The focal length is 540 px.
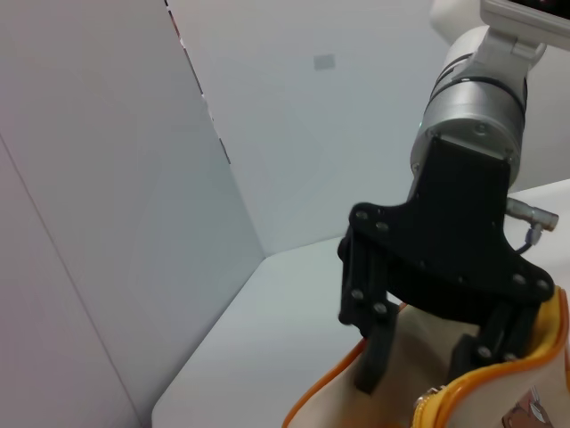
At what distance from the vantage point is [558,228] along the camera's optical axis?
603mm

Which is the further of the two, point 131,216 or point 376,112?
point 376,112

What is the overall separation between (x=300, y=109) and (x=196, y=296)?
322mm

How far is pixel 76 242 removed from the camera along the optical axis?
52.8 cm

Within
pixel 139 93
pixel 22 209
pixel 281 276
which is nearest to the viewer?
pixel 22 209

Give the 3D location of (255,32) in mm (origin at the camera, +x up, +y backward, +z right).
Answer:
(268, -795, -35)

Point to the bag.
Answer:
(347, 406)

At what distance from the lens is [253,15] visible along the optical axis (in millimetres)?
788

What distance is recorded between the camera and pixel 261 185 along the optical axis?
0.872 m

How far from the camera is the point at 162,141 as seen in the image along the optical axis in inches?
28.07

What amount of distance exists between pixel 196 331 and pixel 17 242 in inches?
10.45

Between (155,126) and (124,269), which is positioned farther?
(155,126)

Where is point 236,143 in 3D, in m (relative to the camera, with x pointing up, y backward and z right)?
(0.116, -0.858, -0.067)

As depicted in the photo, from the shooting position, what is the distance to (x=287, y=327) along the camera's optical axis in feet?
2.018

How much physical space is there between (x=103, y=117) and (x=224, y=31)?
0.900 ft

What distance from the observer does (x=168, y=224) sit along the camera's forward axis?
677 mm

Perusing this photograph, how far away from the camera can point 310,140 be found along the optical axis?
82.7cm

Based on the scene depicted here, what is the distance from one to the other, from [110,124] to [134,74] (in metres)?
0.101
